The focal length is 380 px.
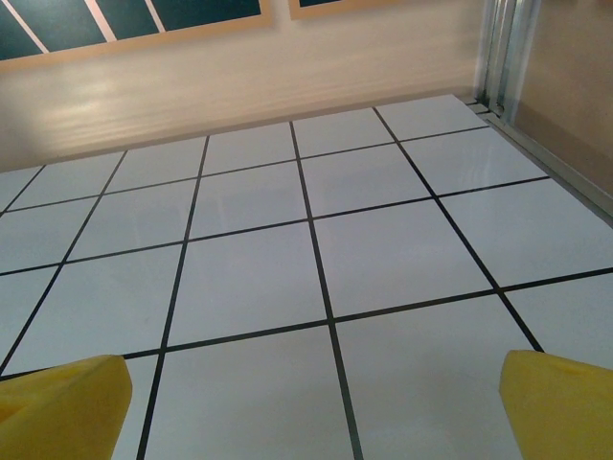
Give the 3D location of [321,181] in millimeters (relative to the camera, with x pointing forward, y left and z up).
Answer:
(339, -14, 47)

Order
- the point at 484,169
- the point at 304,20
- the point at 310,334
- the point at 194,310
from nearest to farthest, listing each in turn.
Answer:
1. the point at 310,334
2. the point at 194,310
3. the point at 484,169
4. the point at 304,20

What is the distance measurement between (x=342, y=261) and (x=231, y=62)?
0.297m

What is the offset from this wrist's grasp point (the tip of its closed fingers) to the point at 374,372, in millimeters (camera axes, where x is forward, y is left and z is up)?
(98, -32, -36)

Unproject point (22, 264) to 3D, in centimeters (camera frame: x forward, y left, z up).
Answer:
(30.4, 23.0, -2.4)

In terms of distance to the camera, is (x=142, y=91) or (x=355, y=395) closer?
(x=355, y=395)

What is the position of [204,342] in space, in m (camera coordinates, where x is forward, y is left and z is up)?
(0.220, 0.059, -0.063)

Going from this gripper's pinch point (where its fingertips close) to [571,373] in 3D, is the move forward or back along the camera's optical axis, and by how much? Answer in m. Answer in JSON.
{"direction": "back", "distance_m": 0.018}

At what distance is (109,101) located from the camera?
1.438 feet

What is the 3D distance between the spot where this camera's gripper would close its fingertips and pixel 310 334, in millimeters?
123

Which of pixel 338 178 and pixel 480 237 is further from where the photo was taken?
pixel 338 178

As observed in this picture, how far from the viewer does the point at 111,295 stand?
0.261 metres

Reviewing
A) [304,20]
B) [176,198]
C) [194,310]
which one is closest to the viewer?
[194,310]

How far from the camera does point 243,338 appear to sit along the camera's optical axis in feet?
0.717

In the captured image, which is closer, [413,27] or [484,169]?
[484,169]

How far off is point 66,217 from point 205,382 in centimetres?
24.7

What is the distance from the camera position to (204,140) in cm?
44.1

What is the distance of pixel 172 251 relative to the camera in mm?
290

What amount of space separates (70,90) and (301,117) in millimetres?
267

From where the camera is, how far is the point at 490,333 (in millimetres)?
199

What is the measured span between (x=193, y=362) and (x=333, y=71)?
371mm

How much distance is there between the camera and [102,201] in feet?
1.193

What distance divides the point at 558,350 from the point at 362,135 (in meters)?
0.273

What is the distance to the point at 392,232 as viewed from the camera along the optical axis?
0.895 ft

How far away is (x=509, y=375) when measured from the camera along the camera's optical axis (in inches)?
3.52

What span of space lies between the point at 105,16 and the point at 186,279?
12.34 inches

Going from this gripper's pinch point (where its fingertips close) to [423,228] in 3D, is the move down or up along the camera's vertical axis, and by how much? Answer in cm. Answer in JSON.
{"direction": "up", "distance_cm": 3.8}
